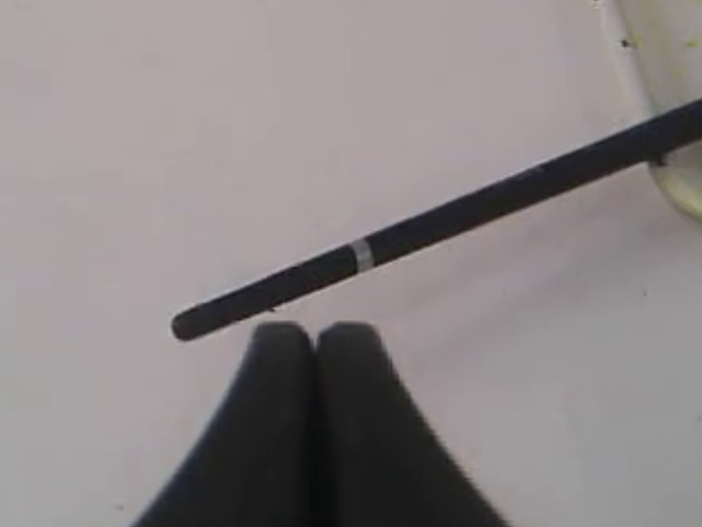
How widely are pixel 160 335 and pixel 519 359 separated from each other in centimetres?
10.4

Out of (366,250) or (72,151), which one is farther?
(72,151)

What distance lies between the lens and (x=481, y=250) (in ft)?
1.106

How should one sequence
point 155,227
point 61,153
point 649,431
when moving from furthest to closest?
1. point 61,153
2. point 155,227
3. point 649,431

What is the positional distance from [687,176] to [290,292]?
13.2 centimetres

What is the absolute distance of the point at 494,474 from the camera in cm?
28.2

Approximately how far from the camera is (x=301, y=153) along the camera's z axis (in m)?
0.380

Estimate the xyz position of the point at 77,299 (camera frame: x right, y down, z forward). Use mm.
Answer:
(-85, 11, 343)

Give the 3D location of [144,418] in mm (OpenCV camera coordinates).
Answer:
(-56, 42, 307)

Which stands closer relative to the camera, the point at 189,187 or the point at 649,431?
the point at 649,431

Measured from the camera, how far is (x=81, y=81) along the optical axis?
0.430 metres

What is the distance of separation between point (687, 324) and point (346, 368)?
223 millimetres

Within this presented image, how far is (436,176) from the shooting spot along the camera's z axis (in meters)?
0.363

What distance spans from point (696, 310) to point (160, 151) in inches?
7.38

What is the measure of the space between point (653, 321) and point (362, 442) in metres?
0.232

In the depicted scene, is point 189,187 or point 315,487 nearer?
point 315,487

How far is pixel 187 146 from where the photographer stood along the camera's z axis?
1.281 feet

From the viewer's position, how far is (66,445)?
0.304 metres

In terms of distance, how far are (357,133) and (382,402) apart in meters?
0.290

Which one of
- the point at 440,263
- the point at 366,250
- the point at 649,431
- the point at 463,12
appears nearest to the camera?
the point at 649,431

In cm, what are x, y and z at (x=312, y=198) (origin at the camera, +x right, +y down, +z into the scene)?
(-1.2, -2.1, 36.2)

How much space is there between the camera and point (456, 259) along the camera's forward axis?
335 millimetres

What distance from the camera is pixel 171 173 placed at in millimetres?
381
